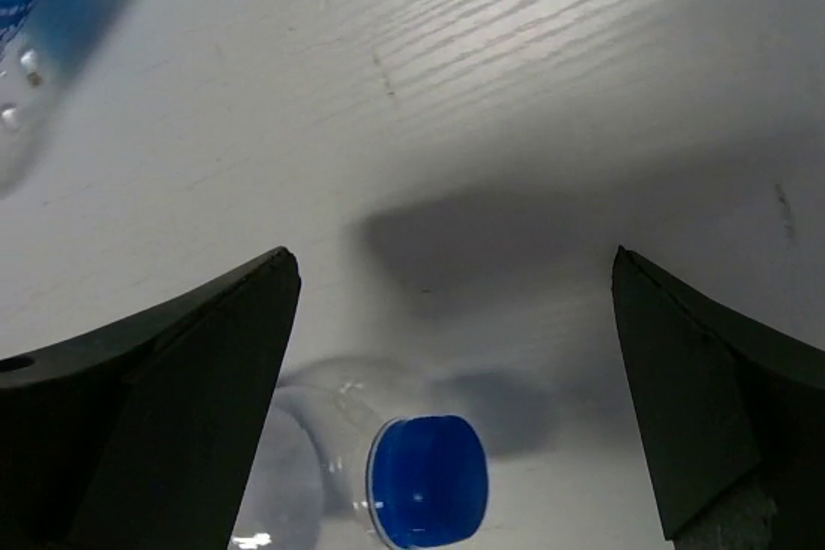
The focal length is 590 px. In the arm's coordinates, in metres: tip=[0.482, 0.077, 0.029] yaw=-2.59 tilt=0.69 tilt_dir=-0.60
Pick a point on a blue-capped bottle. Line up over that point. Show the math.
Blue-capped bottle: at (348, 475)
Going straight down, the gripper lands at: (468, 250)
Offset right in the picture ~ -0.045 m
Offset up in the picture ~ -0.089 m
Picture right, in the arm's axes = (cos(yaw), sin(yaw)) = (cos(-2.59), sin(-2.59)) = (-0.852, -0.524)
Picture up, in the arm's axes = (-sin(yaw), cos(yaw)) = (0.524, -0.852)
Move = offset right * picture right + offset up * picture up = -0.045 * (-0.852, -0.524) + (-0.089) * (0.524, -0.852) = (-0.008, 0.099) m
Target = tip + move = (0.482, 0.077) + (-0.008, 0.099) = (0.474, 0.176) m
Length of the move = sqrt((-0.008)**2 + 0.099**2) = 0.099 m
Lined up to begin with (within 0.02 m)? 0.099 >= 0.02, so no
